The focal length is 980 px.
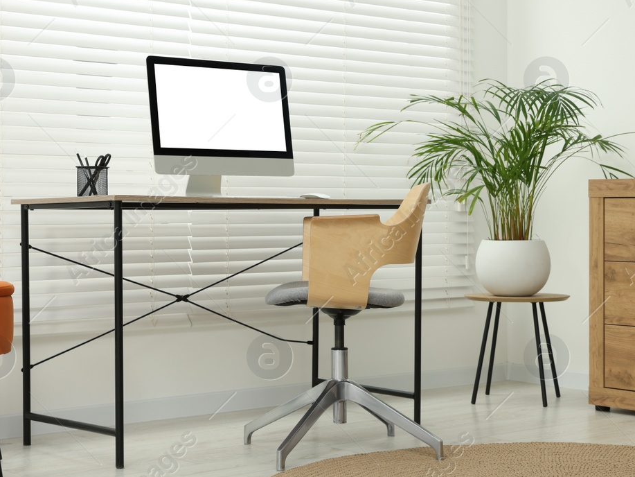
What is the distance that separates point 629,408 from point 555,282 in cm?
93

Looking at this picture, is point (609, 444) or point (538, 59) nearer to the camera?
point (609, 444)

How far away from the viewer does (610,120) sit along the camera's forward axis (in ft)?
13.9

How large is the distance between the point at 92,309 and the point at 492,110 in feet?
5.96

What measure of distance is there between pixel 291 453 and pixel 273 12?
6.13 feet

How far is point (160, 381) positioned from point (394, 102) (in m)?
1.61

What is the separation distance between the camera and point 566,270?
4405 mm

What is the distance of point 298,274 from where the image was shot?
4.08 metres

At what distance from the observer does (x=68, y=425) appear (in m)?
3.19

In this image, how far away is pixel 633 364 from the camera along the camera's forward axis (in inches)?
142

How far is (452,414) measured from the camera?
380 centimetres

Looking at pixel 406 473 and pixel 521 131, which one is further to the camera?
pixel 521 131

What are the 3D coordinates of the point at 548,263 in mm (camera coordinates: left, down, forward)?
(-939, 101, 3927)

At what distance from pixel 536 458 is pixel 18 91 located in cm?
215

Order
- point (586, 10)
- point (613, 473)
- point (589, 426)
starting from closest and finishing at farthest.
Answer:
1. point (613, 473)
2. point (589, 426)
3. point (586, 10)

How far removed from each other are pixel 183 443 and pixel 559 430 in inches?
51.2

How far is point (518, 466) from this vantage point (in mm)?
2847

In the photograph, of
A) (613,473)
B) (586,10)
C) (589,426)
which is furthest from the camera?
(586,10)

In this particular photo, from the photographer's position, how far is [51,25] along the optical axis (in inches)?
141

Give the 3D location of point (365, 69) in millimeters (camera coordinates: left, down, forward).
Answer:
(-215, -746, 4313)

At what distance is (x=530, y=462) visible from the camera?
2.90 m

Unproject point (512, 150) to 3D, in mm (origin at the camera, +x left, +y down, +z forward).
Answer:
(-792, -357, 3931)
